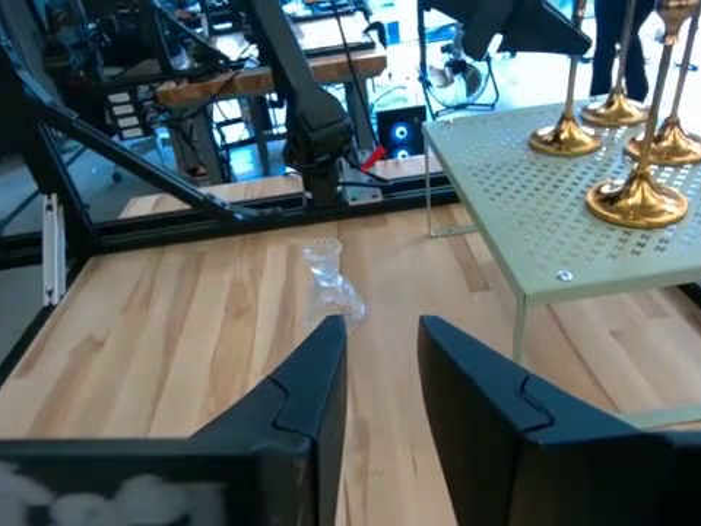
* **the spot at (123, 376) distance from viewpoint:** 49.1 cm
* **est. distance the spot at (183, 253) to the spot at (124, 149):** 15.9 cm
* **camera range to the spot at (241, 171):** 251.7 cm
